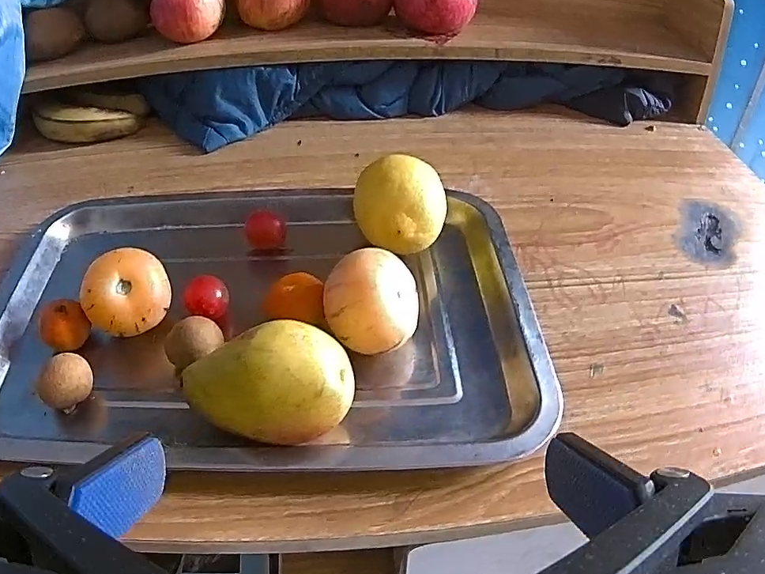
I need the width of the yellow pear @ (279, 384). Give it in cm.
6.3 centimetres

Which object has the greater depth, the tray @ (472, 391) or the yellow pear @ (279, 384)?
the tray

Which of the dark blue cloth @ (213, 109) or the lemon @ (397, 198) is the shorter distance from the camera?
the lemon

